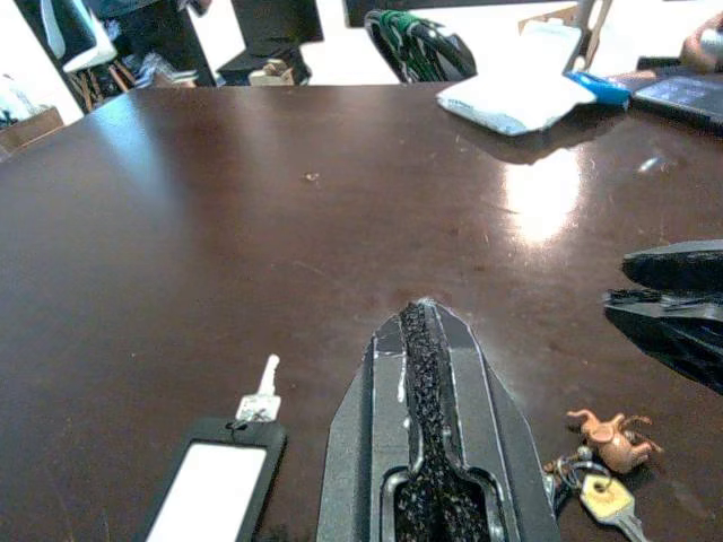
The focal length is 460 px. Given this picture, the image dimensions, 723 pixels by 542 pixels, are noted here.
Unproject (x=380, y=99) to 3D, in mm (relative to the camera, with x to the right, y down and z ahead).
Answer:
(18, -240, 627)

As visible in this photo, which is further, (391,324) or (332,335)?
(332,335)

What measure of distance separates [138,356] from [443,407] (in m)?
0.323

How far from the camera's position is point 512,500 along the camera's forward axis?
0.062 meters

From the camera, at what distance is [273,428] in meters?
0.269

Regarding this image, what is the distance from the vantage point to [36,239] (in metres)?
0.504

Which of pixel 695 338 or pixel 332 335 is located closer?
pixel 695 338

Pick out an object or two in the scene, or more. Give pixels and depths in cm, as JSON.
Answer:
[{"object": "silver key", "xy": [261, 399], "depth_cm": 29.1}, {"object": "black-framed white tag", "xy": [215, 492], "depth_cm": 24.6}, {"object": "orange animal charm", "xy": [610, 439], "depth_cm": 22.3}]

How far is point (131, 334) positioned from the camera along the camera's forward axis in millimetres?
359

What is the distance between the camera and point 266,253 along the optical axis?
0.407 meters

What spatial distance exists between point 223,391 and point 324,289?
10.6cm

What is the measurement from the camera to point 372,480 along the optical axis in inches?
2.56

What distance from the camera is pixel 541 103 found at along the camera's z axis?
467 millimetres

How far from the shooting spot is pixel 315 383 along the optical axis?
29.3cm

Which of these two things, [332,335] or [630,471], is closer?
[630,471]

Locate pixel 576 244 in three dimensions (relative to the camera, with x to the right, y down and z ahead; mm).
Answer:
(157, -23, 344)

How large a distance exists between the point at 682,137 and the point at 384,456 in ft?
1.610

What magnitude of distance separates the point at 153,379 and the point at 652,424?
30.5 cm
